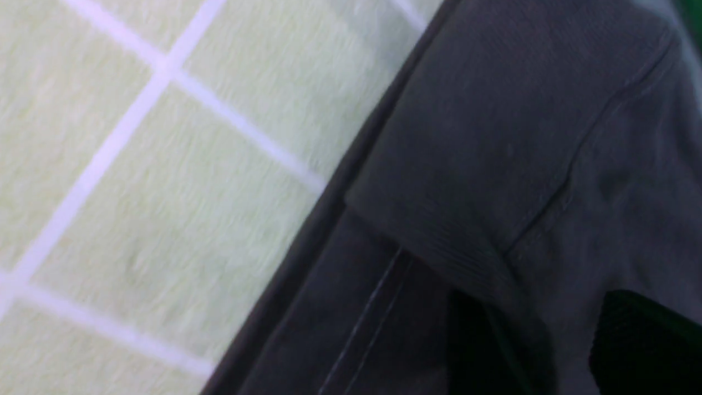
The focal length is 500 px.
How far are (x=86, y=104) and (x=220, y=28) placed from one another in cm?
2.5

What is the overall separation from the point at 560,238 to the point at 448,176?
0.038 m

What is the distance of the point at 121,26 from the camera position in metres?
0.077

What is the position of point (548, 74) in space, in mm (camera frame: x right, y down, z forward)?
(47, -29, 120)

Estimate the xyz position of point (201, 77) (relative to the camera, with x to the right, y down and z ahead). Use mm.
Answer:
(-25, -20, 84)

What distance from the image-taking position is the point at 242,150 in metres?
0.089

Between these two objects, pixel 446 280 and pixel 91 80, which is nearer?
pixel 91 80

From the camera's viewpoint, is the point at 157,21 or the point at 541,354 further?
the point at 541,354

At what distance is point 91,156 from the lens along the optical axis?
7.6cm

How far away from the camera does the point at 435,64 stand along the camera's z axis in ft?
0.342

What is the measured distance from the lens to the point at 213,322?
0.294 ft

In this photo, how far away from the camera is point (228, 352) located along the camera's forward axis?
9.2 centimetres

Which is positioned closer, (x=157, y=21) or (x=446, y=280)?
(x=157, y=21)

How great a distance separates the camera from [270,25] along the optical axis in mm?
89

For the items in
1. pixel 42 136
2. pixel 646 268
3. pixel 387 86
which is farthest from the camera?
pixel 646 268

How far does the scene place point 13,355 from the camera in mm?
73

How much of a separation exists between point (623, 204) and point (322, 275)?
0.301 feet

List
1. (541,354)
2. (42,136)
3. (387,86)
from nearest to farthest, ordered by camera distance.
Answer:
(42,136) < (387,86) < (541,354)

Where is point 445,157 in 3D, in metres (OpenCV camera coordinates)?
(0.020, -0.009, 0.106)

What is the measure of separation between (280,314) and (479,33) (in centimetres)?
7.2

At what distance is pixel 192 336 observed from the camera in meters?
0.088

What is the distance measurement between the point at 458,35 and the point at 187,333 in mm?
80
